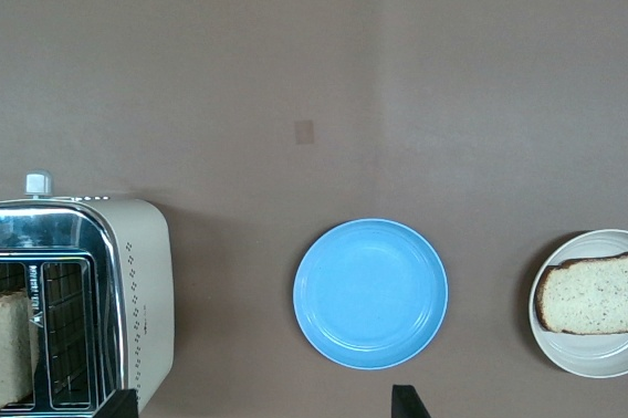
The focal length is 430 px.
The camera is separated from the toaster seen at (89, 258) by 0.382 meters.
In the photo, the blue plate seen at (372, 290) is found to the right of the gripper.
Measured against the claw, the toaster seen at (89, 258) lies left.
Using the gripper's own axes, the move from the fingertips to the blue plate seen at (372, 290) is 0.110 meters right, 0.045 meters down and 0.397 meters forward.
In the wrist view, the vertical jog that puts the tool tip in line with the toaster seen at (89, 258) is 0.022 meters up.
